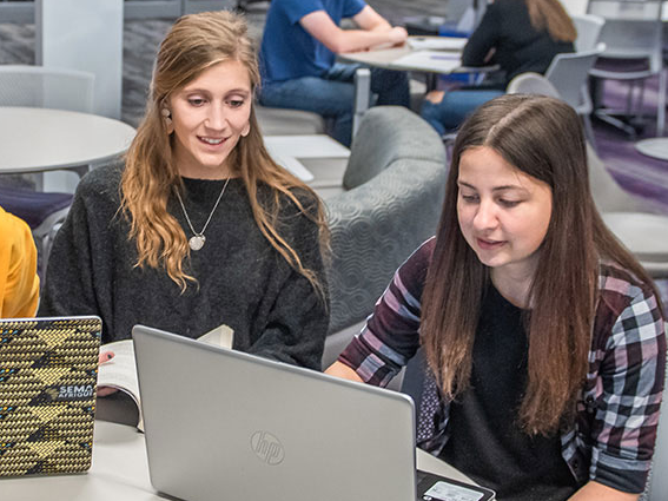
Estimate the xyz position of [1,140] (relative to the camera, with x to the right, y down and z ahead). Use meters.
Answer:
(-1.07, -0.35, 4.10)

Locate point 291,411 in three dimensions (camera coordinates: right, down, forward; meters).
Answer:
(-0.05, 0.19, 1.50)

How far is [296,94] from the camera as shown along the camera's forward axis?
225 inches

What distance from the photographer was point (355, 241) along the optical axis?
10.6ft

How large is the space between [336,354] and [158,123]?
1.20m

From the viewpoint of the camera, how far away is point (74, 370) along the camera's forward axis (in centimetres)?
171

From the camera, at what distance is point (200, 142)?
235 centimetres

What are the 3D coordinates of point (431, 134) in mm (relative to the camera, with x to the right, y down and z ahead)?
(290, -348, 3983)

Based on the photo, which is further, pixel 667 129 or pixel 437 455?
pixel 667 129

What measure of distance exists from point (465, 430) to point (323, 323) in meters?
0.53

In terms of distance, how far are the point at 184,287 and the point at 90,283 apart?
0.18 meters

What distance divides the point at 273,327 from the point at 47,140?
1.91 meters

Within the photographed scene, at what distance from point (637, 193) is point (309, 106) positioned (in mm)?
1958

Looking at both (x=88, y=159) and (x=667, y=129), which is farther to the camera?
(x=667, y=129)

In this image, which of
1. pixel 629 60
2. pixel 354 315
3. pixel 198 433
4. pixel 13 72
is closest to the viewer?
pixel 198 433

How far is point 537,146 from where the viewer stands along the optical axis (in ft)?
6.12

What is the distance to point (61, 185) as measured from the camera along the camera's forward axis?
17.7 feet

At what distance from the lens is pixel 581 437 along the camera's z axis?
1974 millimetres

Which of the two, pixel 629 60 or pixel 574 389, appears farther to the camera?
pixel 629 60

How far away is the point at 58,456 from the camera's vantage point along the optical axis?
1803 mm

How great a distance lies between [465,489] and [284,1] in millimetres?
4059

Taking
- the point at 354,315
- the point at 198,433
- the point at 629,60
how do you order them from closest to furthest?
the point at 198,433
the point at 354,315
the point at 629,60

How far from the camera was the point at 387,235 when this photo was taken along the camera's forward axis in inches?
132
